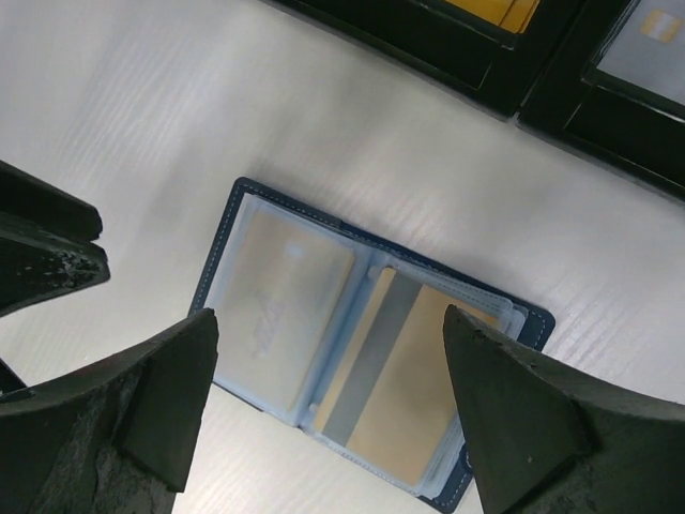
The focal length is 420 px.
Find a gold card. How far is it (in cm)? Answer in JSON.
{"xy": [389, 407], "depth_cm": 18.9}
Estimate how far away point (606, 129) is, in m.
0.136
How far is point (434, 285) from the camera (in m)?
0.182
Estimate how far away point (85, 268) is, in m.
0.148
